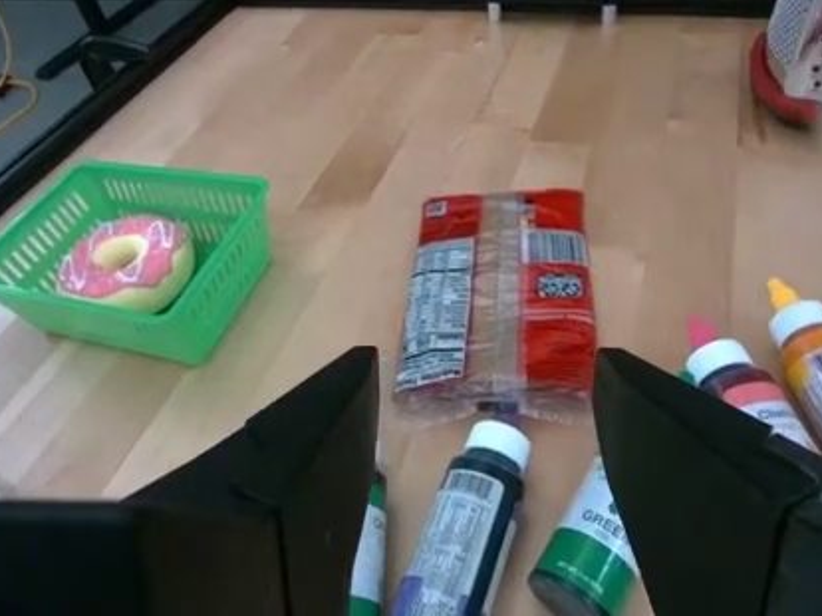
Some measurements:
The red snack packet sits 23.7 centimeters from the gripper's fingertips.
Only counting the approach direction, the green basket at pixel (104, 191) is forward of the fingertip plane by 32.9 centimeters.
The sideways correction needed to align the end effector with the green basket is 23.0 centimeters to the left.
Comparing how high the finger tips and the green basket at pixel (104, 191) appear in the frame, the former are lower.
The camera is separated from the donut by 38.5 centimeters.
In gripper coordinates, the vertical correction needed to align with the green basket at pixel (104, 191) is 4.6 centimeters down.
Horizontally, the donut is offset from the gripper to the left.
